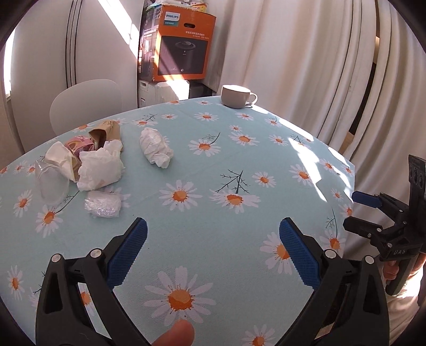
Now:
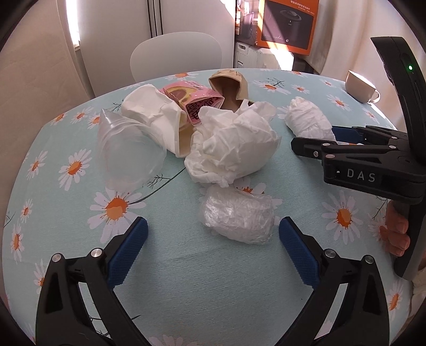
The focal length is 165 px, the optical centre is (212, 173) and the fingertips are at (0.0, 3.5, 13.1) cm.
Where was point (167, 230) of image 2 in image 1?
[74, 223]
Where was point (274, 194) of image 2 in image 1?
[126, 192]
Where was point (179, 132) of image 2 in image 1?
[73, 168]
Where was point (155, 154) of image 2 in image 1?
[64, 183]
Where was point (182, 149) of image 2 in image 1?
[76, 177]
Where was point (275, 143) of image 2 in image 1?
[115, 162]
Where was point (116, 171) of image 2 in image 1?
[46, 194]
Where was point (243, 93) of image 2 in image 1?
[111, 136]
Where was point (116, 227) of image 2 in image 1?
[50, 227]
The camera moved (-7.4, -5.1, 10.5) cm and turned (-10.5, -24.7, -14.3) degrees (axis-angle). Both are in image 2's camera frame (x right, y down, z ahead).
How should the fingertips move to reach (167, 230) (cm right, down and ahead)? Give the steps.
Same point in image 1: (74, 223)
Lens distortion: large, but it has little effect on this depth
Corrected for the turn = (74, 223) rotated by (10.5, 24.7, 14.3) degrees = (166, 165)
Parallax in y = 165 − 230 = -65 px
Pixels from centre = 165 − 173 = -8 px
Depth = (focal length × move down − pixels from centre × move ahead) ÷ parallax = (165 × (-5.1) − (-8) × 10.5) ÷ (-65) = (-841.5 − (-84)) ÷ (-65) = -757.5 ÷ (-65) = 11.7 cm
Right of the camera ≈ -3.4 cm
Down from the camera ≈ 4.3 cm
From the fingertips = (right, down, depth) − fingertips = (-3.4, 4.3, 11.7) − (0.0, 3.5, 13.1) = (-3.4, 0.8, -1.4) cm
Would the fingertips close on that exact spot? maybe
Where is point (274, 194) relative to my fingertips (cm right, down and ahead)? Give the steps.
Same point in image 1: (126, 192)
Lens distortion: too large to triangulate
Depth by eye ≈ 13.1 cm
Right of the camera ≈ 5.2 cm
Down from the camera ≈ 1.8 cm
From the fingertips = (right, down, depth) − fingertips = (5.2, 1.8, 13.1) − (0.0, 3.5, 13.1) = (5.2, -1.7, 0.0) cm
Would the fingertips close on that exact spot? no
